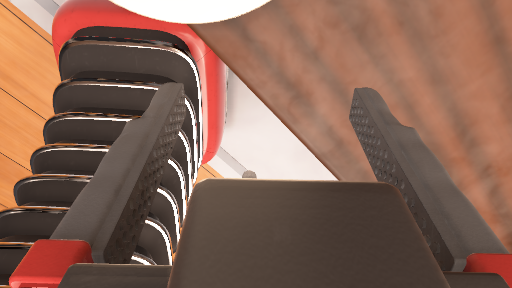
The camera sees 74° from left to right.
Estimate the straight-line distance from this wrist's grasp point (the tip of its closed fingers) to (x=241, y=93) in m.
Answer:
1.047

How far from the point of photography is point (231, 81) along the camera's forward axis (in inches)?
46.24

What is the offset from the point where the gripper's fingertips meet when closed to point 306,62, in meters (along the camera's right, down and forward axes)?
(0.044, -0.060, 0.174)

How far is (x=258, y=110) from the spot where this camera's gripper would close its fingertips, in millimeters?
1078

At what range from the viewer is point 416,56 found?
0.338m

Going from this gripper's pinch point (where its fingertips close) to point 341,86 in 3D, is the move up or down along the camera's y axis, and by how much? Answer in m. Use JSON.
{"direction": "up", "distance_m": 0.039}

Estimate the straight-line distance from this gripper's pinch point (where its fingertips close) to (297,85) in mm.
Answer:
196

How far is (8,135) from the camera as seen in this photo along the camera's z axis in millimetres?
1328

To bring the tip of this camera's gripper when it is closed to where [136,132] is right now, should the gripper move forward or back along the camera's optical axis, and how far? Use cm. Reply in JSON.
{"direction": "back", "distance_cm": 4.5}

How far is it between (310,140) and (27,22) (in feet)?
3.638

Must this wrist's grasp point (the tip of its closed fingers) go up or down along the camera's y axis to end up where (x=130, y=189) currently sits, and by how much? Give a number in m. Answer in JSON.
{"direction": "down", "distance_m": 0.034}

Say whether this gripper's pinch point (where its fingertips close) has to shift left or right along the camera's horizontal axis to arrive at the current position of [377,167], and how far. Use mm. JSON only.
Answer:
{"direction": "right", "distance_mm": 40}

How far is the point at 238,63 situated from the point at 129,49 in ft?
1.894

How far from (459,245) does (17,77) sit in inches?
56.48

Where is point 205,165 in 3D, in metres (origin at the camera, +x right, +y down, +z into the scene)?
(-0.209, 0.089, 1.415)

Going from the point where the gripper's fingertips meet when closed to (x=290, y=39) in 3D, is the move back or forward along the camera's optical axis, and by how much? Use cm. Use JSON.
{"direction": "forward", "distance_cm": 16.1}

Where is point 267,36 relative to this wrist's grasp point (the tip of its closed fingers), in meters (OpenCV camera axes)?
(0.005, -0.081, 0.159)

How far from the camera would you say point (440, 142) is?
0.397 m

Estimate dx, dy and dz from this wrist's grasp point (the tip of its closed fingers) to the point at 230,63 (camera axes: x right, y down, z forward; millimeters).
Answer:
(-32, -60, 176)

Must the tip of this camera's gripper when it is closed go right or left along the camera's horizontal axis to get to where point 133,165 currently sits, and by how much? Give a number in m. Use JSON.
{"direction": "left", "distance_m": 0.044}
